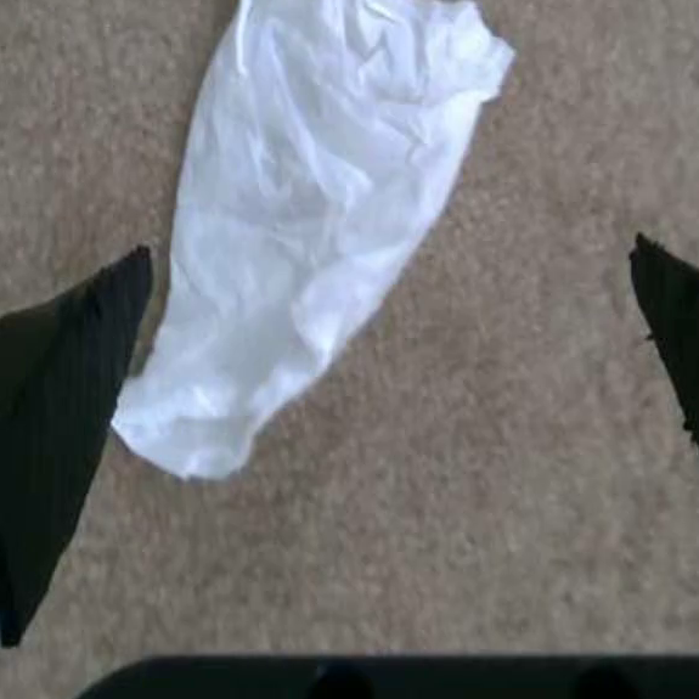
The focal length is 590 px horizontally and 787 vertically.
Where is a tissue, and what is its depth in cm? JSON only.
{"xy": [310, 184], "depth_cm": 16.2}
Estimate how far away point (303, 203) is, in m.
0.162
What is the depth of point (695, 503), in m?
0.172
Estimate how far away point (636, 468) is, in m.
0.173
